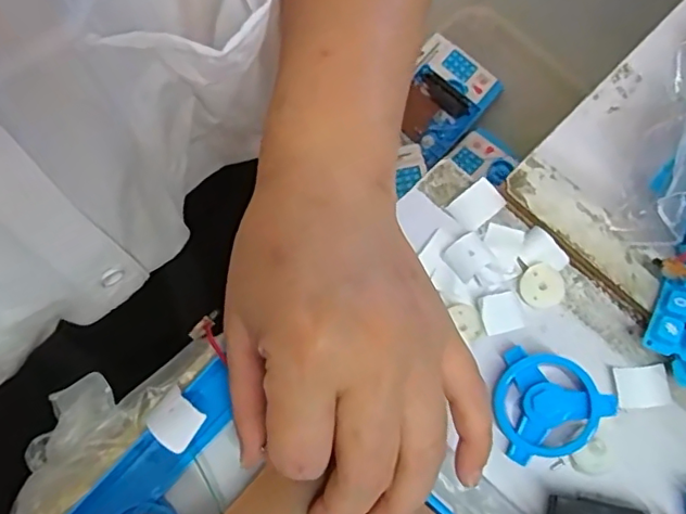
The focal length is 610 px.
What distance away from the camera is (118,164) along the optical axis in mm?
248

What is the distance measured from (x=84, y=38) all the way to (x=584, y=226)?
9.79 inches

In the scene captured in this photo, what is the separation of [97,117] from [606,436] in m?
0.268

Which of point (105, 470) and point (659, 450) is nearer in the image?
point (105, 470)

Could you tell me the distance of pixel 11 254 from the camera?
0.754 ft

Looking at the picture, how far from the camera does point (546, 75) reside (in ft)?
3.794

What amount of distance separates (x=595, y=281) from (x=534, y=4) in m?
1.004

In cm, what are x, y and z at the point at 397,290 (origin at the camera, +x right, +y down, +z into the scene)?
(2.0, 1.2, 22.0)

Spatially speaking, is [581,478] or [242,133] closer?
[581,478]

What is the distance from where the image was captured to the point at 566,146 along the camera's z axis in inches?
13.38

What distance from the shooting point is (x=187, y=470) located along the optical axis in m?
0.265

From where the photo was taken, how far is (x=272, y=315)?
20.7 centimetres

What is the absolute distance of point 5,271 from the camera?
0.232 meters

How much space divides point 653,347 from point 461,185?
12.9cm

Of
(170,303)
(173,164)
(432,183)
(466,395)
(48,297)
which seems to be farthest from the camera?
(170,303)

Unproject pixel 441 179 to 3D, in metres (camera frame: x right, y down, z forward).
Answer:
(0.055, -0.043, 0.343)

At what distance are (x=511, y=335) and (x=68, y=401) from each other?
21.6 cm

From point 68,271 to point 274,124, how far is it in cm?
10.1

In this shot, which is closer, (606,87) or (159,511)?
(159,511)

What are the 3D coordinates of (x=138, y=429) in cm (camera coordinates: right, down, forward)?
(-8.8, 7.5, 26.4)

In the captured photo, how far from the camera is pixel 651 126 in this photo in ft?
1.109

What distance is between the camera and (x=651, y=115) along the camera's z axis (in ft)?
1.117

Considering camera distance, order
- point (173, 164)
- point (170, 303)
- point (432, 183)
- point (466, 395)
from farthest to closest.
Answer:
1. point (170, 303)
2. point (432, 183)
3. point (173, 164)
4. point (466, 395)
